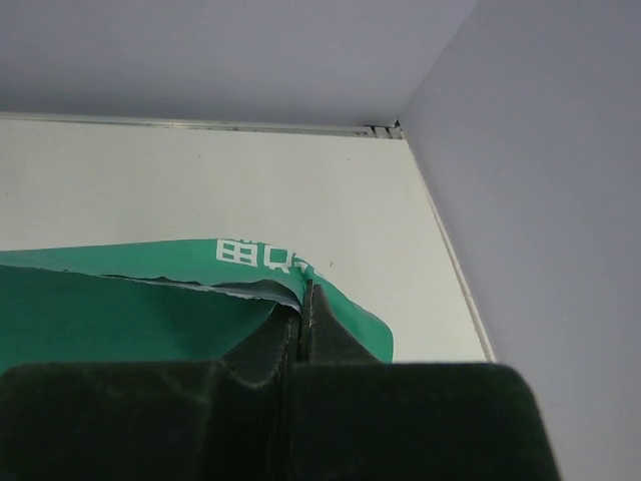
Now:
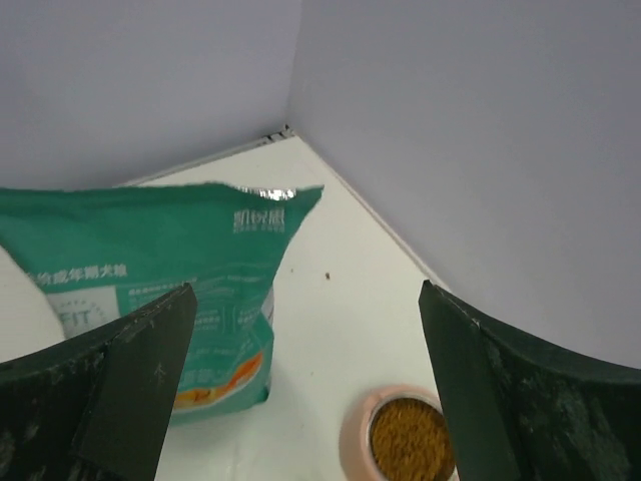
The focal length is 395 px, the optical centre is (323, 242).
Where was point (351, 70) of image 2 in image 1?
[512, 92]
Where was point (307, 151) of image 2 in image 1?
[409, 164]
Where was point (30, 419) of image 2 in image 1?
on the gripper
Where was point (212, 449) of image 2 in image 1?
out of view
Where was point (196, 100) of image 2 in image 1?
[309, 56]
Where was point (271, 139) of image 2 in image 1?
[374, 132]
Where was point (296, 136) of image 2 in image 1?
[404, 140]
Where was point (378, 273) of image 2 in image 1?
[437, 350]
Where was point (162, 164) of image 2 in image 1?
[241, 115]
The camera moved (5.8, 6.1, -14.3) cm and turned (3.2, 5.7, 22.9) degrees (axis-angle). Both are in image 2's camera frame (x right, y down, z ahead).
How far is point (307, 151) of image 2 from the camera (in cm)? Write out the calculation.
In image 1: (409, 164)
Lens distortion: small
Without the rotation = (409, 164) rotated by (-3.2, -5.7, -22.9) degrees = (337, 168)
Parallax in x = 337 - 307 = 30 px
Pixels from centre = 337 - 323 = 14 px
Depth = (focal length * move right - pixels from centre * move ahead) / parallax = (395 * 5.8 - 14 * (-14.3)) / 30 = (2291 - (-200.2)) / 30 = 2491.2 / 30 = 83.0 cm
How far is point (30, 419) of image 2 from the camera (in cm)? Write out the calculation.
In image 1: it moves with the camera, so can't triangulate
Depth by eye: about 6.6 cm
